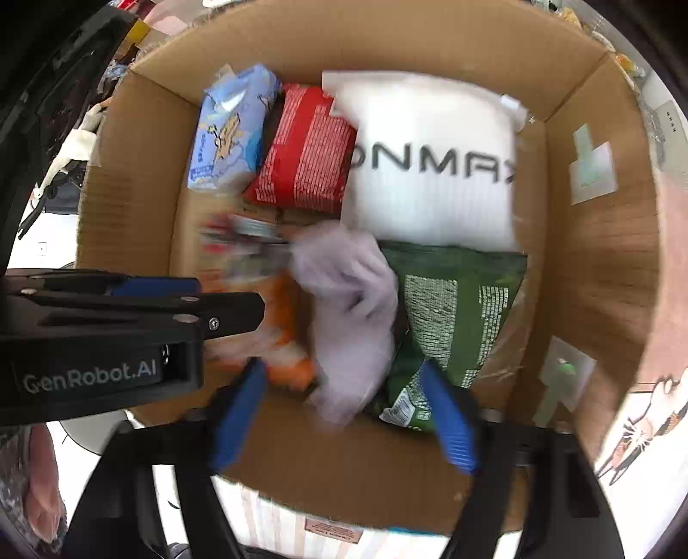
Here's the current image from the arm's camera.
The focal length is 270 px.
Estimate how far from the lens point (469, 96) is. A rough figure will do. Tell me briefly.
Maybe 4 inches.
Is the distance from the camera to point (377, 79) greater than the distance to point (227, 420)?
yes
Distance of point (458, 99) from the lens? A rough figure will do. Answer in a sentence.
I'd estimate 4 inches.
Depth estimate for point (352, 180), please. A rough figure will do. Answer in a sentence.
It's 5 inches away.
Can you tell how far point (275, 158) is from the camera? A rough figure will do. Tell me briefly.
Somewhere near 6 inches.
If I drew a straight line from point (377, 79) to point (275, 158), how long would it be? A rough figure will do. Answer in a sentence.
I get 3 inches.
